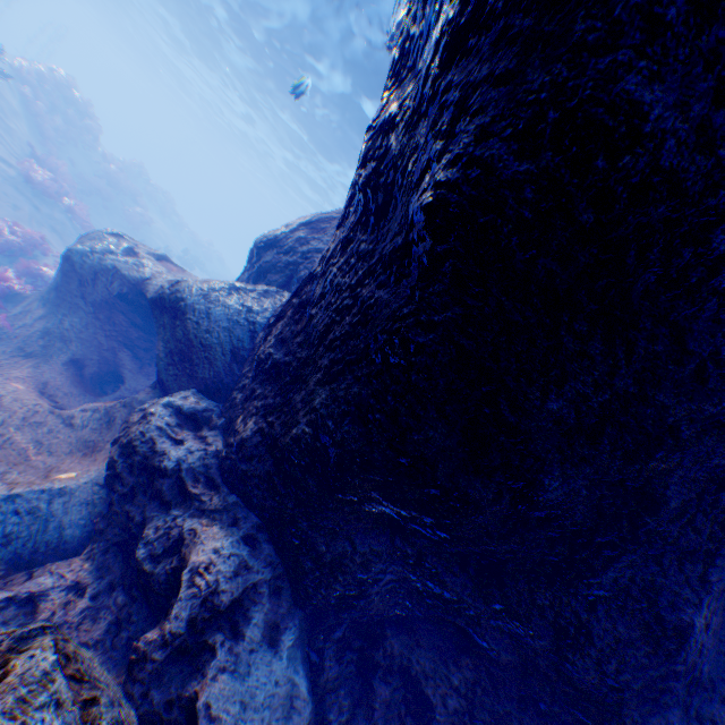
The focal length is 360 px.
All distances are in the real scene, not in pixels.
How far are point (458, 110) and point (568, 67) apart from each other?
420 millimetres

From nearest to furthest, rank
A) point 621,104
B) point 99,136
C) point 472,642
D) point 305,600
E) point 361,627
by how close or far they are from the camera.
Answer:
point 621,104
point 472,642
point 305,600
point 361,627
point 99,136

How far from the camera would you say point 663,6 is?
1.01 m

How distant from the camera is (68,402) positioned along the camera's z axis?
5977mm

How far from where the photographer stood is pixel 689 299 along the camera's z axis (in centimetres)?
143

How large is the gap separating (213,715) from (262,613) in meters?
0.68

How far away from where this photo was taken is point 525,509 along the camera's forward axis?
6.99 ft

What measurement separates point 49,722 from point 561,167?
2318 millimetres

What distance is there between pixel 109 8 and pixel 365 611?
58537mm

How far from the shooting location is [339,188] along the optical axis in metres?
30.1

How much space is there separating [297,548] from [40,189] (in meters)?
17.5

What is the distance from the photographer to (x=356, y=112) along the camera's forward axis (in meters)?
17.8

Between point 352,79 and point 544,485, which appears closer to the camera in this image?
point 544,485

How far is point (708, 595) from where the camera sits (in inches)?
84.5

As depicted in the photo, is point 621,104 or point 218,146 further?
point 218,146

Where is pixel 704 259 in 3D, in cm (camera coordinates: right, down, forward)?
(126, -38, 133)

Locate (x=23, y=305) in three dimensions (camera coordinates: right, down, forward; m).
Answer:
(-7.37, -1.24, 7.88)

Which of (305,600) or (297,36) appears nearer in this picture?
(305,600)

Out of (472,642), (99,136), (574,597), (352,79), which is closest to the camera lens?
(574,597)

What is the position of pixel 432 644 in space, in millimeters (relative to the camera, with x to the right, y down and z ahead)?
(625, 2525, 3252)

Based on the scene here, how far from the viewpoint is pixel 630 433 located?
5.68ft

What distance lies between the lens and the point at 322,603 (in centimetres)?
322

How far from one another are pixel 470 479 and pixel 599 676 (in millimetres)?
1564
